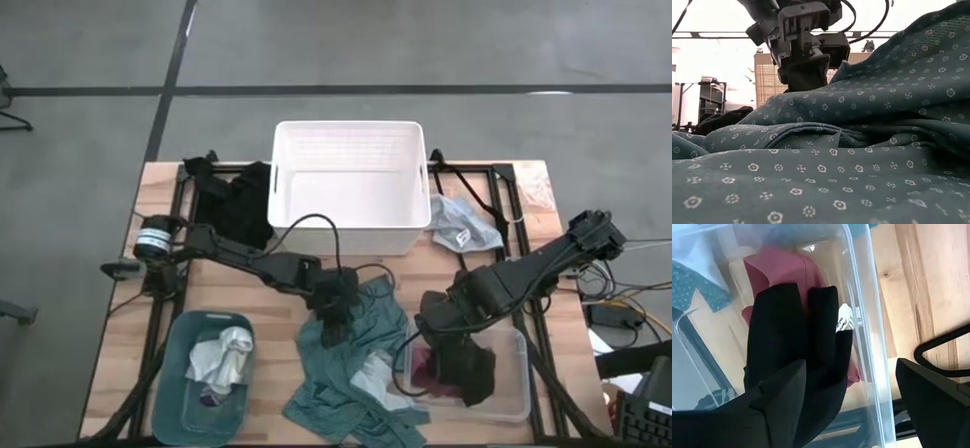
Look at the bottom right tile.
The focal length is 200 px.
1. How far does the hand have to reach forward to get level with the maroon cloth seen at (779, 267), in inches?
~4 in
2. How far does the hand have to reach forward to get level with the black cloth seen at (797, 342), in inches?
~3 in
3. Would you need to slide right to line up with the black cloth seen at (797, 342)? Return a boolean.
false
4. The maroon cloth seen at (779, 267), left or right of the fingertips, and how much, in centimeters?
7 cm to the left
